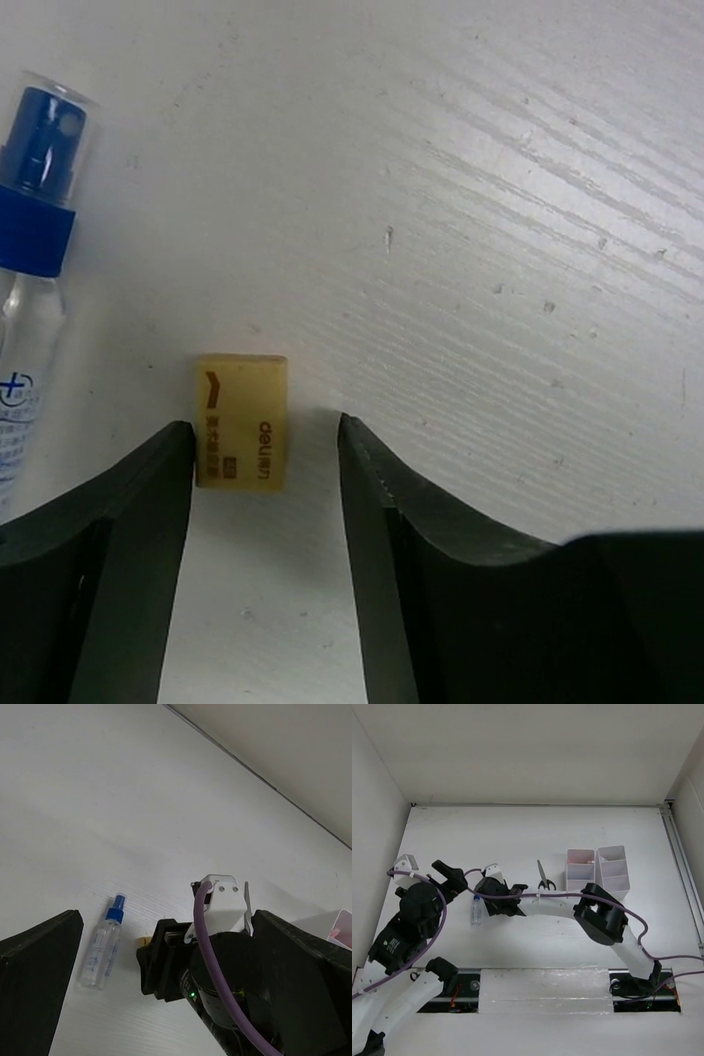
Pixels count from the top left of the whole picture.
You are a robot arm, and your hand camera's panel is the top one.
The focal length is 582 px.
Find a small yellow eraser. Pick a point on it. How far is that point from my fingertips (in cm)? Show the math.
Where the fingertips would meet: at (265, 432), depth ≈ 14.9 cm
Small yellow eraser: at (241, 421), depth ≈ 13.9 cm
Ahead = object depth - fingertip depth = 13.9 - 14.9 = -1.0 cm
Right of the fingertips ≈ -0.6 cm
Down from the fingertips ≈ -0.4 cm
Total distance = √(ahead² + right² + down²) = √((-1.0)² + (-0.6)² + (-0.4)²) = 1.2 cm
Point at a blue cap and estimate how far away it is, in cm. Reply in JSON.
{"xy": [15, 228], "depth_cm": 13.1}
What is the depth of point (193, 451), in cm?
14.7
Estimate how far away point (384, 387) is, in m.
0.149
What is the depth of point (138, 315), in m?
0.149
